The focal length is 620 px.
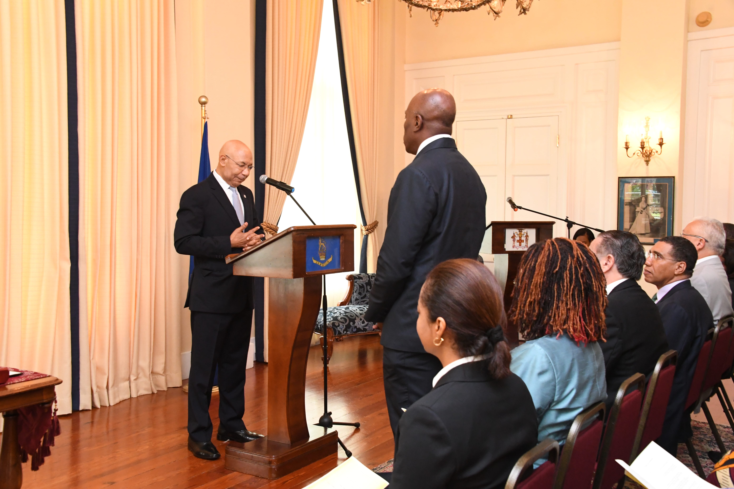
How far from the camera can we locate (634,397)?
210 cm

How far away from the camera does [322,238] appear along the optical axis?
131 inches

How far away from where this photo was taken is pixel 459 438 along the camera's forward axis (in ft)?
4.47

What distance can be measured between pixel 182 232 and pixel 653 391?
258 centimetres

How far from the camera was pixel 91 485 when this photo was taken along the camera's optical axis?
3232mm

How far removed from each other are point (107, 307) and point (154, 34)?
222cm

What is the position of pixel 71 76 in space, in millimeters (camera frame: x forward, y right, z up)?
(4422, -2122, 1203)

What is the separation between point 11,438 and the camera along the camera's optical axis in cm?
256

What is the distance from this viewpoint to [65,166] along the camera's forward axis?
4.35 m

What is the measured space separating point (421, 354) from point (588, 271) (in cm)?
79

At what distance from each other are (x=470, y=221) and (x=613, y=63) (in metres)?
6.09

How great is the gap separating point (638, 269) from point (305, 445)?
6.63 ft

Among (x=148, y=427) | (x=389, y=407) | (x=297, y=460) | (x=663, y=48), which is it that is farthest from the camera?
(x=663, y=48)

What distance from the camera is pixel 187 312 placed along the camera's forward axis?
217 inches

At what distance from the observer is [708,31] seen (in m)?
7.10

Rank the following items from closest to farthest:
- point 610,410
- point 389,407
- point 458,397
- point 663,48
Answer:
point 458,397 < point 610,410 < point 389,407 < point 663,48

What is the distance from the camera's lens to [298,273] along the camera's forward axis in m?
3.15

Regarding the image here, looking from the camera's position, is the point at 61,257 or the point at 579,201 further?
the point at 579,201

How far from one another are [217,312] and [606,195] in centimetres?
581

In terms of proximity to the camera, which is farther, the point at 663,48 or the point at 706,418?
the point at 663,48

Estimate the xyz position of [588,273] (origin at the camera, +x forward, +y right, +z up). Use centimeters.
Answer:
(195, 70, -9)

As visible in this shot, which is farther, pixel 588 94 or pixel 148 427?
pixel 588 94

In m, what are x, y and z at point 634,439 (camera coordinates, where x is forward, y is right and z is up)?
(2.27, 0.99, -0.72)
